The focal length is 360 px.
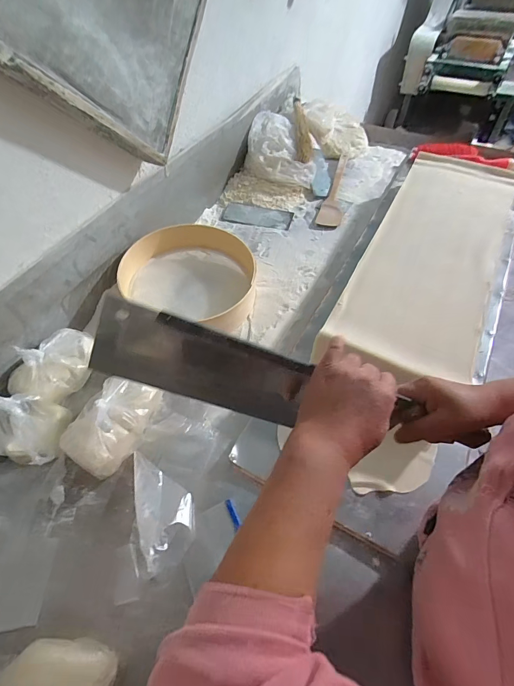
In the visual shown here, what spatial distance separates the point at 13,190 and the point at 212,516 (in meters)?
0.614

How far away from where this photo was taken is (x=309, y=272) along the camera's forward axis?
90.0 cm

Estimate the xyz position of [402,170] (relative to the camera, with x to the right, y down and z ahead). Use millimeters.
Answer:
(477, -568, 1174)

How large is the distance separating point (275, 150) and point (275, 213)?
0.205 metres

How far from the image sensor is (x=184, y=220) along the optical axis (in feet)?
3.362

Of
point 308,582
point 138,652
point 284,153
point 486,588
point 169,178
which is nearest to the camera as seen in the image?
point 486,588

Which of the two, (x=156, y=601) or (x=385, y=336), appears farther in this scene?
(x=385, y=336)

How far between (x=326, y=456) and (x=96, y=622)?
18.00 inches

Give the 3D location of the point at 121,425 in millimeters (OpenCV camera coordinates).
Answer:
(-222, 134, 583)

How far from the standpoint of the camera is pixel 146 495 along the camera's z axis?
564 millimetres

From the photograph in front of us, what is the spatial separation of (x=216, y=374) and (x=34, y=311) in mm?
509

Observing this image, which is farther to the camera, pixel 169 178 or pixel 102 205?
pixel 169 178

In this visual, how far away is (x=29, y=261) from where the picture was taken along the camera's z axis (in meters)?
0.641

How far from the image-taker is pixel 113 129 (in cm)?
62.6

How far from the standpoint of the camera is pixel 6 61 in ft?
1.477

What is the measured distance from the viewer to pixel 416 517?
539mm

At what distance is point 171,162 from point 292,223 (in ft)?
1.201

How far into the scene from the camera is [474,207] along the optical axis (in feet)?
2.881

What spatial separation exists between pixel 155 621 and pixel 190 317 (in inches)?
21.87

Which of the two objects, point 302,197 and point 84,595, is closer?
point 84,595

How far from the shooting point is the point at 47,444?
0.584 metres

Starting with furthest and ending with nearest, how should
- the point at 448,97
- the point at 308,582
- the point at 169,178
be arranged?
the point at 448,97 > the point at 169,178 > the point at 308,582

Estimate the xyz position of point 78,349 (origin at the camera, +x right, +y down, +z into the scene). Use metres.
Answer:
(-0.343, 0.012, 0.688)
